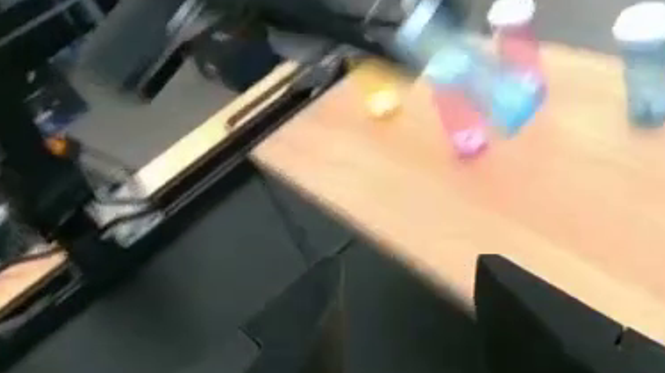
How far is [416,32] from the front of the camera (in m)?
0.219

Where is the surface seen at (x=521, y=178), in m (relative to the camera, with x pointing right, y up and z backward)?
(0.108, 0.005, -0.324)

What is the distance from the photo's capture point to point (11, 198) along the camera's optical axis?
59.1 cm

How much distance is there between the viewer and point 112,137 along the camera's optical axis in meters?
3.029

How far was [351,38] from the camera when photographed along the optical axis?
0.708 ft

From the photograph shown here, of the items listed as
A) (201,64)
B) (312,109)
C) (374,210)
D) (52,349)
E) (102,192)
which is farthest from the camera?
(201,64)

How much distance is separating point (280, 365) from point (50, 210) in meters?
0.612

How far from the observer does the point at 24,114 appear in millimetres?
536

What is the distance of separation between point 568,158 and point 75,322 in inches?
21.26

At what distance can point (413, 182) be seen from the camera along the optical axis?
0.358m

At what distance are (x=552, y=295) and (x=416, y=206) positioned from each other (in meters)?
0.258

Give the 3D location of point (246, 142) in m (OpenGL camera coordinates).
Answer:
(-0.110, 0.056, -0.739)

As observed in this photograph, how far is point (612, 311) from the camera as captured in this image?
0.801ft

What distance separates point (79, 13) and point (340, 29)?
4351 millimetres

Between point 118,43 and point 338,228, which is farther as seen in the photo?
point 338,228

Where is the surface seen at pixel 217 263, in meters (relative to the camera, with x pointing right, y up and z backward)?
(-0.120, -0.081, -0.610)

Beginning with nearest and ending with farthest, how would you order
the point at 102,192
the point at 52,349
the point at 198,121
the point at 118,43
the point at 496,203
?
the point at 118,43 → the point at 496,203 → the point at 52,349 → the point at 102,192 → the point at 198,121

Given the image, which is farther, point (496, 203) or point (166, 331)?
point (166, 331)

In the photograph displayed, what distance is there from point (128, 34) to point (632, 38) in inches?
9.48

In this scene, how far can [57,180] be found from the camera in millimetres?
607

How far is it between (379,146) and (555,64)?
5.23 inches

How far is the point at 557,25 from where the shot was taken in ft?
7.668

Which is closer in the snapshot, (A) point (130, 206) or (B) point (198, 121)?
(A) point (130, 206)
